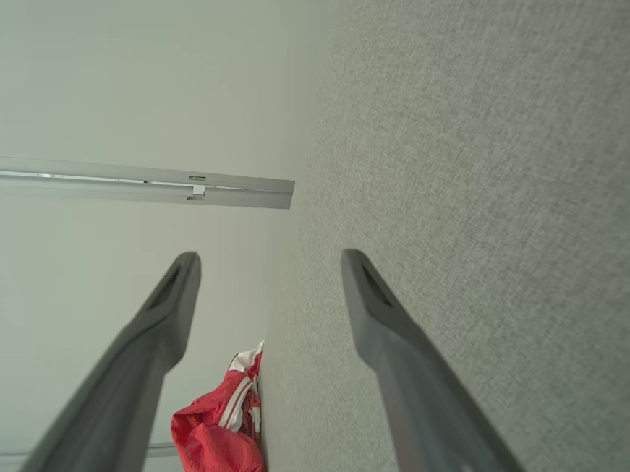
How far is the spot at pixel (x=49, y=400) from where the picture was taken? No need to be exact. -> 96 centimeters
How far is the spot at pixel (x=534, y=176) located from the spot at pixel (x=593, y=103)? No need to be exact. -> 3 centimeters
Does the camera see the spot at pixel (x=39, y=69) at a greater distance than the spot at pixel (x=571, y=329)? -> yes
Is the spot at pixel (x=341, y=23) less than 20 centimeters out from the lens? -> no
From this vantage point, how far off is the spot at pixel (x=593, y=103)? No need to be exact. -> 12 centimeters
